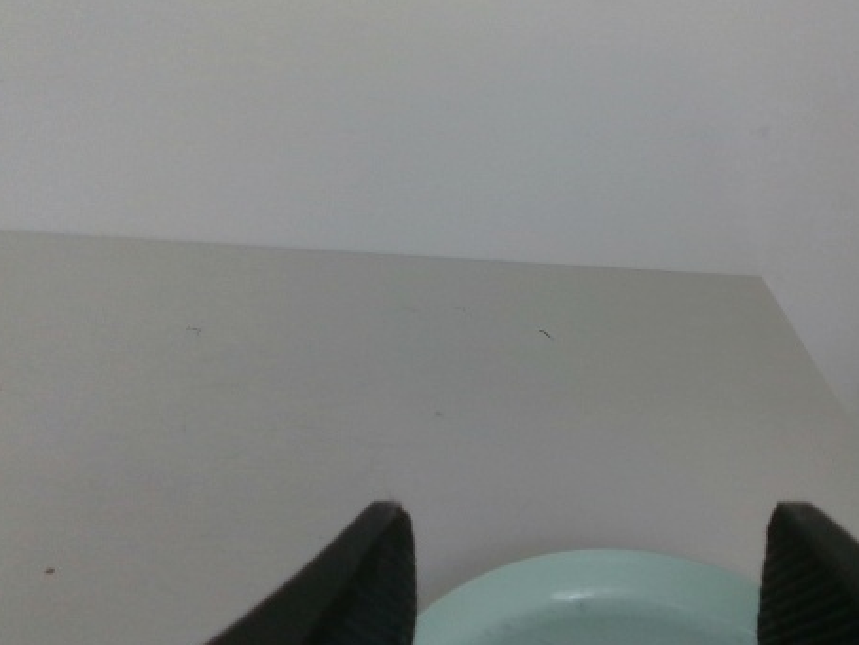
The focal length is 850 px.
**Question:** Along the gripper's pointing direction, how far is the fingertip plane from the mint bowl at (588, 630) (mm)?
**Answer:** About 165 millimetres.

